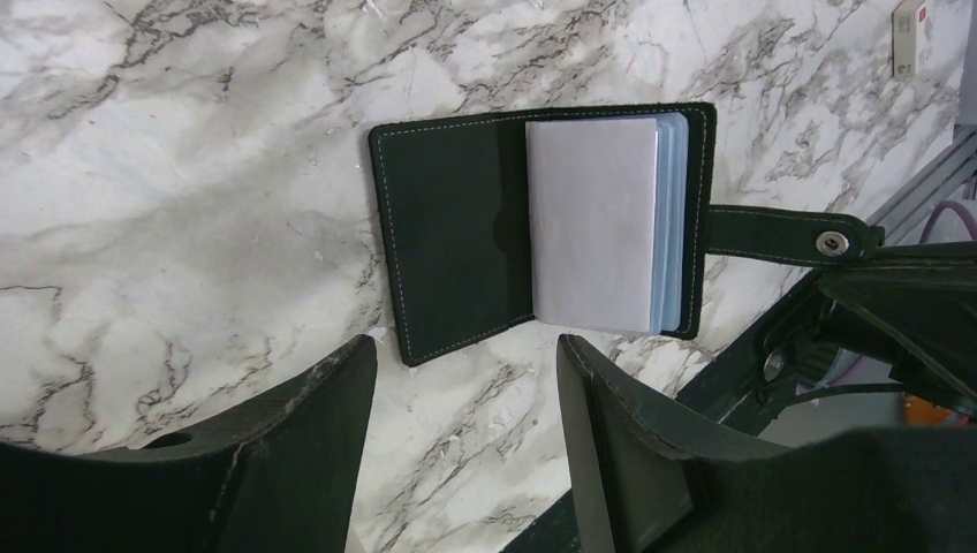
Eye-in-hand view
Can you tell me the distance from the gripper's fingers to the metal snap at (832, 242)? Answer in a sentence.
Distance is 13.7 cm.
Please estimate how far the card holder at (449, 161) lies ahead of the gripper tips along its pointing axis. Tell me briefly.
9.1 cm in the pointing direction.
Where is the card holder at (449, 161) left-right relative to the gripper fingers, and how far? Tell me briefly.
Maybe 1.0 cm left.
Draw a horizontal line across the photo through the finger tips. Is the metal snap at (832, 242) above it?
Yes.
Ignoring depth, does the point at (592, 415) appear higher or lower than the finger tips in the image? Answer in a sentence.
The point at (592, 415) is lower in the image.
